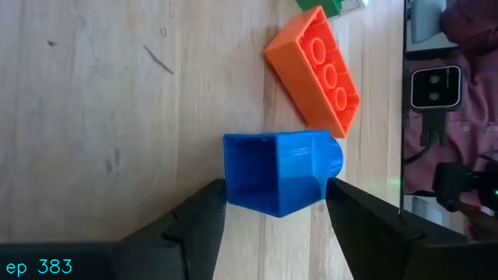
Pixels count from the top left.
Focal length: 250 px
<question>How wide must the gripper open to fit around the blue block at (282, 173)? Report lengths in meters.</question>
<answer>Around 0.031 meters across.</answer>
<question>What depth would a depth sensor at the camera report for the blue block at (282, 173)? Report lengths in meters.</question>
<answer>0.093 meters.</answer>
